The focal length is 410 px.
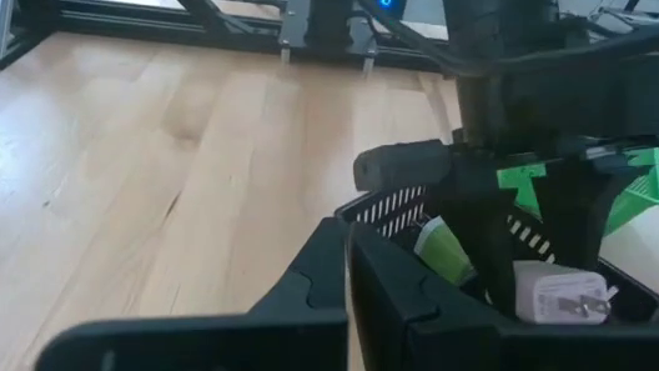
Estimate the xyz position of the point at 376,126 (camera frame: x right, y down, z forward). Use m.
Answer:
(0.048, -0.062, 0.422)

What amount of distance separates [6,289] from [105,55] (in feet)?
1.071

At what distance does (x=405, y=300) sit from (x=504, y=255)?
169 mm

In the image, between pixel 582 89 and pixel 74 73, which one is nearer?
pixel 582 89

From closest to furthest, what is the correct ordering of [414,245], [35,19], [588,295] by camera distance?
[588,295] → [414,245] → [35,19]

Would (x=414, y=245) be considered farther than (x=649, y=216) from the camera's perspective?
No

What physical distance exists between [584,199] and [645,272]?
0.147m

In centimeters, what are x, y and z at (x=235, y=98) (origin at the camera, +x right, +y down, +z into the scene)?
(-10.2, -9.4, 43.0)

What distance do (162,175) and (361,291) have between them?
0.276 metres

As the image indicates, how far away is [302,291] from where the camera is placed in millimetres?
67

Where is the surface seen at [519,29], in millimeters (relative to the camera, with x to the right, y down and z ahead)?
(95, -78, 201)

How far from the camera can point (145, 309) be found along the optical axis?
0.236 m

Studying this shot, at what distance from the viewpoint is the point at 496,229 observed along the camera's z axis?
0.690 ft

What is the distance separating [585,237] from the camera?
226 mm

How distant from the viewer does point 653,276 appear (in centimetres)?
31.3

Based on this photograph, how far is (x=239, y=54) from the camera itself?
512mm

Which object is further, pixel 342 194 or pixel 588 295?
pixel 342 194

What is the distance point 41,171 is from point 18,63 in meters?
0.209

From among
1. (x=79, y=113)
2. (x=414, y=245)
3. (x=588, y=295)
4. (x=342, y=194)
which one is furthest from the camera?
(x=79, y=113)

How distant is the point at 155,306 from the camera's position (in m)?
0.238

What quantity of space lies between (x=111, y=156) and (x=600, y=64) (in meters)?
0.339

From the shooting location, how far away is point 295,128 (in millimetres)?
401

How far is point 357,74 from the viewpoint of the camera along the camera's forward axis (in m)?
0.512
